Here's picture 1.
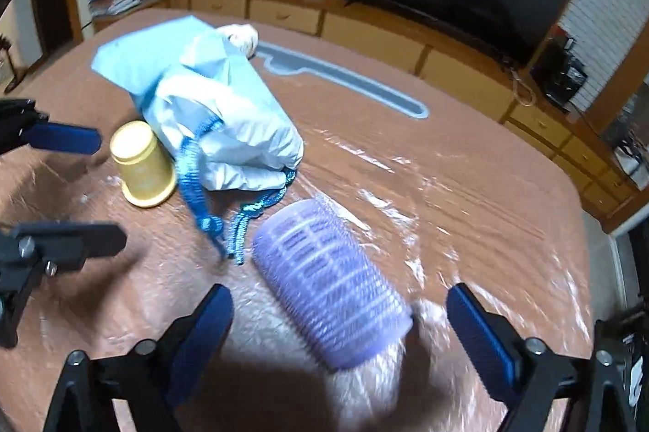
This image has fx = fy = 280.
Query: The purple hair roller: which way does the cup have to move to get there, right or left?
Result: right
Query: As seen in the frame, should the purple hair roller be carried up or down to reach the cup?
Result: up
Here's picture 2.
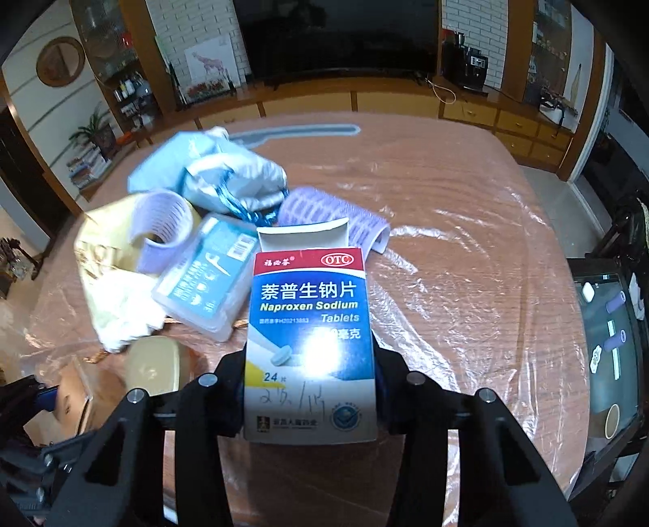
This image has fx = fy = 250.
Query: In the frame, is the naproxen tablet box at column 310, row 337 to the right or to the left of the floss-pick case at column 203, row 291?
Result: right
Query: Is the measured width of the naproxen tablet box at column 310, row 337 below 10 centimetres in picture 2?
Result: yes
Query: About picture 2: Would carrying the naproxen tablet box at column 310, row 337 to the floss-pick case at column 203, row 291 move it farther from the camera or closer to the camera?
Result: farther
